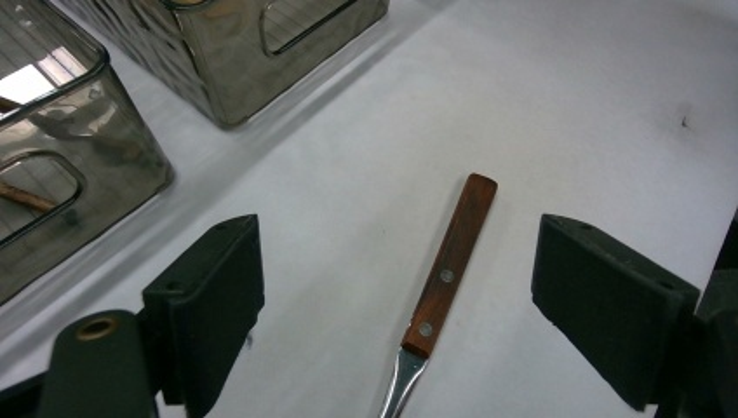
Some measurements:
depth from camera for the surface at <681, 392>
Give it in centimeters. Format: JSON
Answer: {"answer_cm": 6.4}
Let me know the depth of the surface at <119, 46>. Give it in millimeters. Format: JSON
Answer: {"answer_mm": 226}
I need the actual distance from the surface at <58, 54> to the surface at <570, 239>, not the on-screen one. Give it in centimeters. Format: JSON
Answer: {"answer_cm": 28.2}
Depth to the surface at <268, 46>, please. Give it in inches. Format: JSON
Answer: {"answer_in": 7.5}
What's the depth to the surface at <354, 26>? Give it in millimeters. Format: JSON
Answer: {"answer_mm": 240}
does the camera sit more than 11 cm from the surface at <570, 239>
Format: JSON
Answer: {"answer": false}
